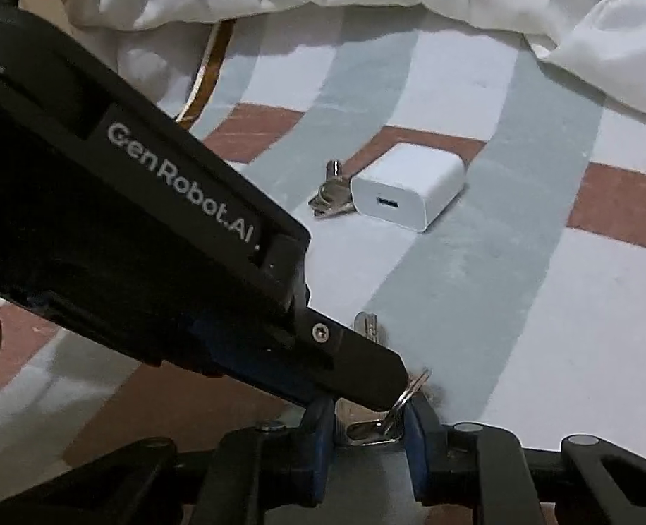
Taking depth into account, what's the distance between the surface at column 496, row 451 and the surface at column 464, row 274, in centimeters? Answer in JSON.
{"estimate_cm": 14.7}
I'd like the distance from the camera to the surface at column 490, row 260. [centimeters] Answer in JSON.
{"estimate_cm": 22.8}
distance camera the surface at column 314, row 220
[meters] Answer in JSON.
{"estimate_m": 0.276}
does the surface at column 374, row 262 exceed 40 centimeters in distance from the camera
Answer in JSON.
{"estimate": false}
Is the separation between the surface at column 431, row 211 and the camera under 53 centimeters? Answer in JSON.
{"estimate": true}
